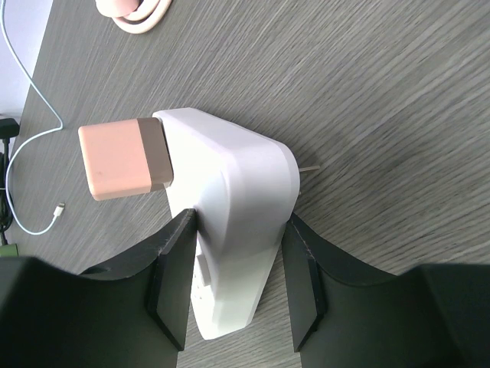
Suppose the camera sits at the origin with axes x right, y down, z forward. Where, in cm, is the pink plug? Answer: (-6.8, -1.3, 16.5)
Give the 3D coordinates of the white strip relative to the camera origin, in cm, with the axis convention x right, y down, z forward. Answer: (-0.6, 0.3, 10.8)
